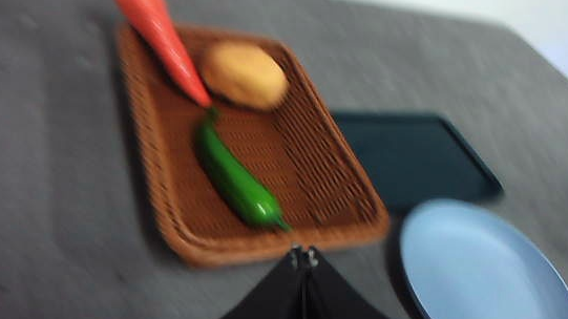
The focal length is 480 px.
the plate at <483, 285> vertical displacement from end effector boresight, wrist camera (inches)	down: 8.5
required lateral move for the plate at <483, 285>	right
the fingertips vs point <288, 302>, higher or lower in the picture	higher
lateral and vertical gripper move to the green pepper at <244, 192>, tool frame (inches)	left: 2.0; down: 3.5
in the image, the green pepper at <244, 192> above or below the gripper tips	above
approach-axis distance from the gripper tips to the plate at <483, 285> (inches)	11.9
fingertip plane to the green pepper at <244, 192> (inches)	10.0
